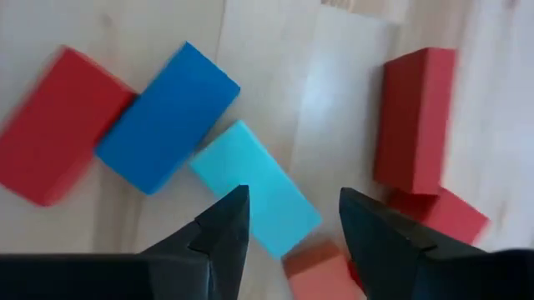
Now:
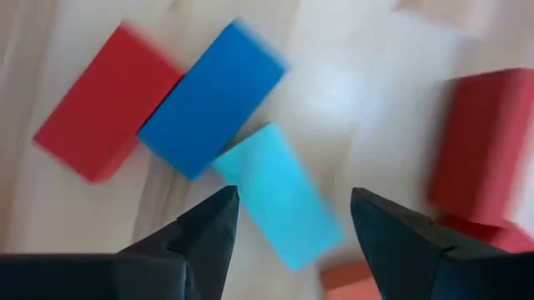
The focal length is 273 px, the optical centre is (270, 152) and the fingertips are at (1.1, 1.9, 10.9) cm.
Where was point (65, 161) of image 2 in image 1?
[10, 188]
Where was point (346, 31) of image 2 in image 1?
[278, 30]
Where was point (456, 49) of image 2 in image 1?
[383, 35]
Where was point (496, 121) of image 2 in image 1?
[421, 97]
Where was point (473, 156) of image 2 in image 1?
[407, 132]
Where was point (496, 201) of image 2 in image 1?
[430, 171]
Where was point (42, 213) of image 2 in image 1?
out of view
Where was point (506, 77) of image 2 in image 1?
[425, 56]
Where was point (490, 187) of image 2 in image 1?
[423, 160]
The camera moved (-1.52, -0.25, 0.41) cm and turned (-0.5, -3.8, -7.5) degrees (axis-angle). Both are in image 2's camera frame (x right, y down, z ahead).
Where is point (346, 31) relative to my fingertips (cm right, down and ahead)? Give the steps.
Same point in image 1: (278, 30)
Lens distortion: small
Without the rotation = (278, 30) rotated by (0.5, 3.8, 7.5) degrees = (312, 30)
Shift in x = 312 - 346 = -34 px
Pixels from centre = 312 - 270 = 42 px
Depth = (focal length * move right - pixels from centre * move ahead) / shift = (273 * (-1.52) - 42 * 0.41) / (-34) = (-414.96 - 17.22) / (-34) = -432.18 / (-34) = 12.7 cm
Right of the camera = (x - centre x) * depth / focal length = (346 - 270) * 12.7 / 273 = 3.5 cm
Down from the camera = (y - centre y) * depth / focal length = (31 - 152) * 12.7 / 273 = -5.6 cm
From the fingertips = (right, down, depth) - fingertips = (3.5, -5.6, 12.7) - (1.1, 1.9, 10.9) = (2.4, -7.5, 1.8) cm
Between the fingers? no
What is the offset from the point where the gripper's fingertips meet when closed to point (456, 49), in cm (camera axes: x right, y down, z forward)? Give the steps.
Same point in image 1: (383, 35)
Lens distortion: small
Without the rotation = (383, 35) rotated by (0.5, 3.8, 7.5) degrees = (420, 46)
Shift in x = 420 - 456 = -36 px
Pixels from centre = 420 - 270 = 150 px
Depth = (focal length * move right - pixels from centre * move ahead) / shift = (273 * (-1.52) - 150 * 0.41) / (-36) = (-414.96 - 61.5) / (-36) = -476.46 / (-36) = 13.2 cm
Right of the camera = (x - centre x) * depth / focal length = (456 - 270) * 13.2 / 273 = 9.0 cm
Down from the camera = (y - centre y) * depth / focal length = (49 - 152) * 13.2 / 273 = -5.0 cm
From the fingertips = (right, down, depth) - fingertips = (9.0, -5.0, 13.2) - (1.1, 1.9, 10.9) = (7.9, -6.9, 2.3) cm
Between the fingers? no
